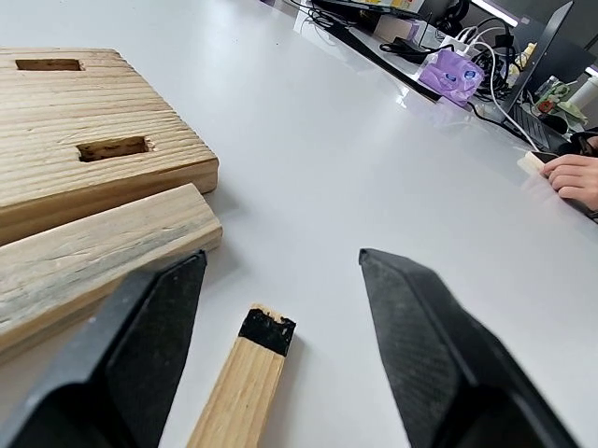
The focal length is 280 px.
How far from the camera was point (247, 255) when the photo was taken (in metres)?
0.170

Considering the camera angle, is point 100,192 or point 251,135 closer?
point 100,192

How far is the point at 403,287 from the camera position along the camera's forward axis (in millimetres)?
71

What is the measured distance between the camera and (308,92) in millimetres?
352

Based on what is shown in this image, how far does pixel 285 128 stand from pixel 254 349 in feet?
0.728

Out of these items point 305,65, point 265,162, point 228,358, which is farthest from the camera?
point 305,65

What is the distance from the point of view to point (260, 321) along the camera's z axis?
0.134 meters

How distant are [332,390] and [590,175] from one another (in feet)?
1.868

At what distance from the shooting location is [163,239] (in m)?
0.132

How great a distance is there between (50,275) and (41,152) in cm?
6.8

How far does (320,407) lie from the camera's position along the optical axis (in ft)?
0.435

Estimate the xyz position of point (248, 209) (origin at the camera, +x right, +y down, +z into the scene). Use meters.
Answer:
(-0.031, -0.021, 0.194)

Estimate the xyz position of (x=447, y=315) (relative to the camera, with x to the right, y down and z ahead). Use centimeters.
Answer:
(3.3, 1.6, 6.1)

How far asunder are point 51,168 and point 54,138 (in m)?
0.023

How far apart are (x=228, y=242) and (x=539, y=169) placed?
599 mm

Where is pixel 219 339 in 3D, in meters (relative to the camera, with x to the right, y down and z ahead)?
(-0.036, 0.047, 0.135)

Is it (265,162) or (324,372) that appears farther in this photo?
(265,162)

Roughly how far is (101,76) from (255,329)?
7.64 inches

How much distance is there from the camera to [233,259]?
0.165 m

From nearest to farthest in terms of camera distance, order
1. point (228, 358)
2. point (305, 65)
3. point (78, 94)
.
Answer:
point (228, 358) < point (78, 94) < point (305, 65)

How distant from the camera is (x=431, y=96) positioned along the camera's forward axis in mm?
551

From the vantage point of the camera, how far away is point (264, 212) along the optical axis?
19.8 centimetres

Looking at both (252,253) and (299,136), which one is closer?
(252,253)
